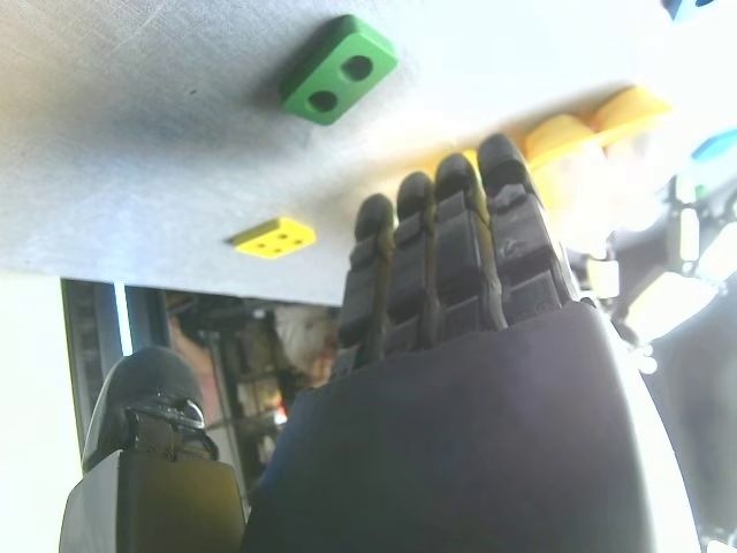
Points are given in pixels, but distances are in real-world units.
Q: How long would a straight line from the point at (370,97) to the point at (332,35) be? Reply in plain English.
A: Straight-line distance, the point at (370,97) to the point at (332,35): 3.8 cm.
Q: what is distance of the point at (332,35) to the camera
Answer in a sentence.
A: The point at (332,35) lies at roughly 12.8 cm from the camera.
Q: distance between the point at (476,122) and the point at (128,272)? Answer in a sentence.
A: In the real scene, the point at (476,122) and the point at (128,272) are separated by 25.2 cm, point to point.
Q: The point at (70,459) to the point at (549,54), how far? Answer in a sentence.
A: The distance of the point at (70,459) from the point at (549,54) is about 50.5 cm.
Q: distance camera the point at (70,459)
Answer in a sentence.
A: In this image, the depth of the point at (70,459) is roughly 36.1 cm.
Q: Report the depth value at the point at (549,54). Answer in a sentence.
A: The picture puts the point at (549,54) at a depth of 16.9 cm.
